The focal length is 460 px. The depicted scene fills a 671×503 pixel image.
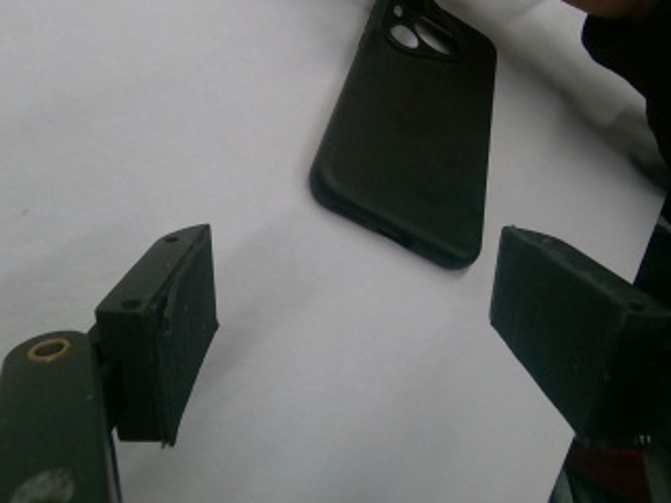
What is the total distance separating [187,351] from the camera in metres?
0.084

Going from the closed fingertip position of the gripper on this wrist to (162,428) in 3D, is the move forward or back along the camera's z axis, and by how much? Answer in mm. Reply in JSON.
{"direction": "back", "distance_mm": 39}

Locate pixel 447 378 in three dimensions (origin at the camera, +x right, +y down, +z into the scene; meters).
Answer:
(0.041, 0.047, 0.170)

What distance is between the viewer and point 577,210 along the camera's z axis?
0.254 meters

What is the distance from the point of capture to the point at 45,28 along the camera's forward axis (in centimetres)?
16.0

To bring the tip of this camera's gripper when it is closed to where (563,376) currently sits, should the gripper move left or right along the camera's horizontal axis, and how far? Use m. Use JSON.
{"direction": "right", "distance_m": 0.038}

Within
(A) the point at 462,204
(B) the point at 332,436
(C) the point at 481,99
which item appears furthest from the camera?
(C) the point at 481,99

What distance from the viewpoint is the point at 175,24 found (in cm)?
18.7

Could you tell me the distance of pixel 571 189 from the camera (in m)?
0.260

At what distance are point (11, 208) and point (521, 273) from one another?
14.0 centimetres

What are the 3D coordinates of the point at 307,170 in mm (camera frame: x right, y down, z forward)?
(-12, -33, 183)

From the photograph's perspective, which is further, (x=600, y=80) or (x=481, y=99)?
(x=600, y=80)

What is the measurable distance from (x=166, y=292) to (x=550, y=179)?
0.236m

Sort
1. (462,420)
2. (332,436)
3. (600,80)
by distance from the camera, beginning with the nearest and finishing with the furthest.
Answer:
(332,436) → (462,420) → (600,80)

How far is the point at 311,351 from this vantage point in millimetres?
151

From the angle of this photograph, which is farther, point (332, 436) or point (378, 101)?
point (378, 101)

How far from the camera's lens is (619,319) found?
73mm

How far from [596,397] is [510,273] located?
0.107 feet

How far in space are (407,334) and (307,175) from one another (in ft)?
0.240

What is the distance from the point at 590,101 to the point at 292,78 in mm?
223

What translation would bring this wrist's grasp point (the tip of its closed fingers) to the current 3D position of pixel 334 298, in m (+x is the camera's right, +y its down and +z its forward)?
(-0.004, 0.015, 0.051)

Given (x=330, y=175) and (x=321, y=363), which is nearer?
(x=321, y=363)

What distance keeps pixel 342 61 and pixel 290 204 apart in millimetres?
92

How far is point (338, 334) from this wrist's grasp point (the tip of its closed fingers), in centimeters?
5.3

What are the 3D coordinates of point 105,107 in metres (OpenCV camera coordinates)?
(-0.082, -0.051, 0.156)

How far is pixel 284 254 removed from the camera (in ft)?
0.533

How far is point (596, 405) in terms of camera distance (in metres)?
0.077
